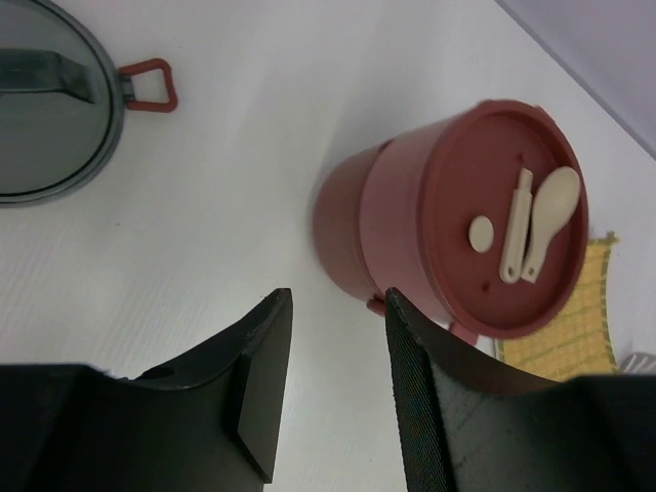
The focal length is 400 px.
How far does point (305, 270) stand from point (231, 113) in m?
0.15

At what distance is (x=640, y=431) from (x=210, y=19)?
37.1 centimetres

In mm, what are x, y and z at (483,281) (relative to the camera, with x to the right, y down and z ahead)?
(90, 21, 241)

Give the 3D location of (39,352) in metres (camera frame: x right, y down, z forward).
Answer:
(-0.202, 0.072, 0.272)

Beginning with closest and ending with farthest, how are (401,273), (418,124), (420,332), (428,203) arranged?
(420,332) → (428,203) → (401,273) → (418,124)

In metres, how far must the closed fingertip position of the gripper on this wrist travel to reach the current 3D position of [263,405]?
0.06

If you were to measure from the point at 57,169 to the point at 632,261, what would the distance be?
0.72 meters

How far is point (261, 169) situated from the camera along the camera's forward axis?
1.117 feet

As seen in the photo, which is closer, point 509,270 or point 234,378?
point 234,378

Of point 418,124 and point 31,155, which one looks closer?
point 31,155

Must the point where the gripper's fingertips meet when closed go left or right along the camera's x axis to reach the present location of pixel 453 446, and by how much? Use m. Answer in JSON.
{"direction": "right", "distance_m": 0.018}

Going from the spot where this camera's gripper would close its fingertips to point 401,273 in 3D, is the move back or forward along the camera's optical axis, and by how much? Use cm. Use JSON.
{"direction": "forward", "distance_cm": 8.9}

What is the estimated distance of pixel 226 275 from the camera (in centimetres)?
32.8

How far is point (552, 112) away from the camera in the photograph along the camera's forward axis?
51.0 cm

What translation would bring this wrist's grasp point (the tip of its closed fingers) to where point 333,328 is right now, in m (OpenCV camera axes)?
(-0.001, 0.057, 0.224)

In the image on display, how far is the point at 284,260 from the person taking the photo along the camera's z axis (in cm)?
35.1

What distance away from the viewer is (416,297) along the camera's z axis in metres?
0.24

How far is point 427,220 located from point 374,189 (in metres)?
0.06

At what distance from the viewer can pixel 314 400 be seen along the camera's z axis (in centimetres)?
36.5

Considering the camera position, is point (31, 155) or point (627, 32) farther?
point (627, 32)

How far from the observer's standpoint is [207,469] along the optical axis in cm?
6.6

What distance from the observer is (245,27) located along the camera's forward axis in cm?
33.3

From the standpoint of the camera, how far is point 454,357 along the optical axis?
0.08 metres

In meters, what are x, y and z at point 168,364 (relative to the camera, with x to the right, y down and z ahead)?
(-0.034, 0.024, 0.081)

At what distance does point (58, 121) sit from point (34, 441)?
11.76 inches

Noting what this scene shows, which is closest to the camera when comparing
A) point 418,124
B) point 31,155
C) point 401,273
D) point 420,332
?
point 420,332

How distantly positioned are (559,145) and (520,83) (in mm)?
269
